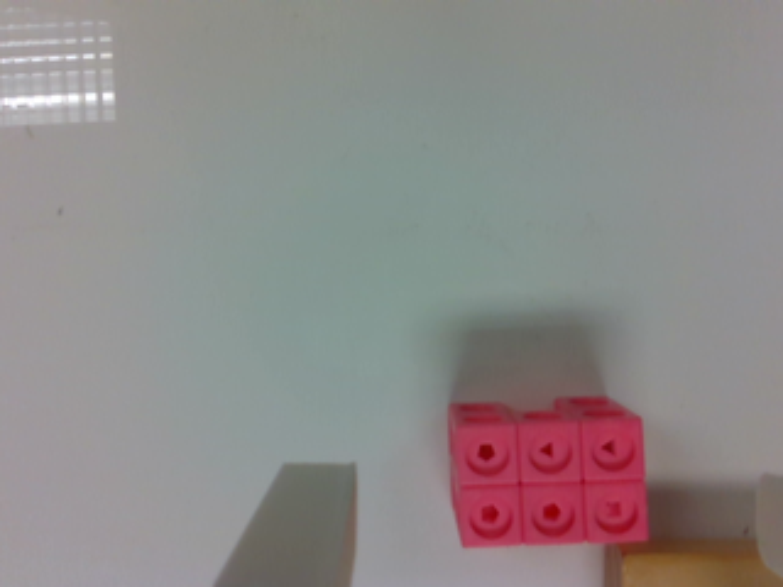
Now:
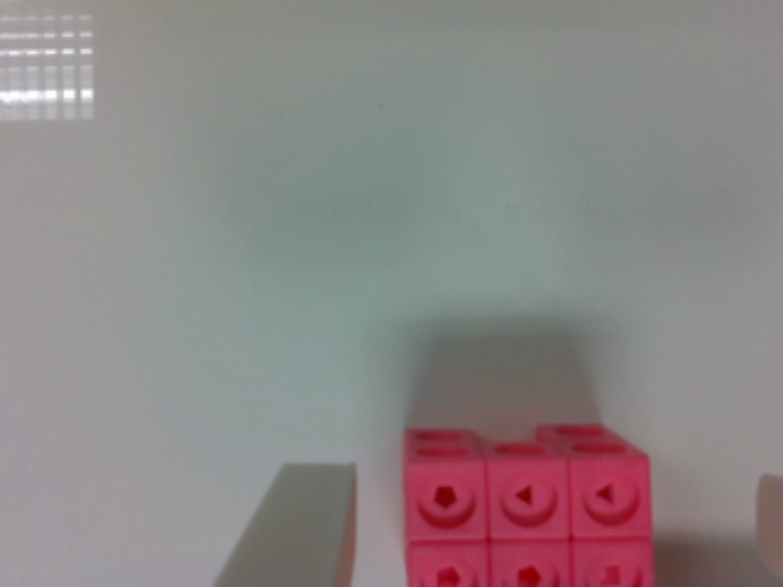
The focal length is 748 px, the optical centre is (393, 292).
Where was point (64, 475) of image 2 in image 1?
[184, 445]
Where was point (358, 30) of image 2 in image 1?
[405, 87]
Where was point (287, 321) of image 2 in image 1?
[354, 320]
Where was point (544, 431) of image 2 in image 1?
[561, 402]
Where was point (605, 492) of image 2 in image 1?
[608, 446]
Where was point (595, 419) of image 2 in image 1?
[601, 392]
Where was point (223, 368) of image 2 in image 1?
[305, 358]
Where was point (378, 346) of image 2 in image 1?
[426, 338]
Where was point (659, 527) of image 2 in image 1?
[654, 474]
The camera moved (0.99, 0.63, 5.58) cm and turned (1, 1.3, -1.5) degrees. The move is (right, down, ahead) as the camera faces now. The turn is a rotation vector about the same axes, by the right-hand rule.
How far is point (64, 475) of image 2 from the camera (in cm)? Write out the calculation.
Same point in image 1: (184, 445)
Lens distortion: small
With the camera's turn undone = (184, 445) rotated by (-1, -1.3, 1.5) degrees = (161, 454)
Shift in x = 161 - 64 = 97 px
Pixels from centre = 161 - 393 = -232 px
Depth = (focal length * move right - pixels from centre * move ahead) / shift = (748 * 0.99 - (-232) * 5.58) / 97 = (740.52 - (-1294.56)) / 97 = 2035.08 / 97 = 21.0 cm
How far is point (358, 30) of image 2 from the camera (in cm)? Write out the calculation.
Same point in image 1: (405, 87)
Lens distortion: small
With the camera's turn undone = (405, 87) rotated by (-1, -1.3, 1.5) degrees = (393, 101)
Shift in y = 101 - 30 = 71 px
Pixels from centre = 101 - 292 = -191 px
Depth = (focal length * move down - pixels from centre * move ahead) / shift = (748 * 0.63 - (-191) * 5.58) / 71 = (471.24 - (-1065.78)) / 71 = 1537.02 / 71 = 21.6 cm
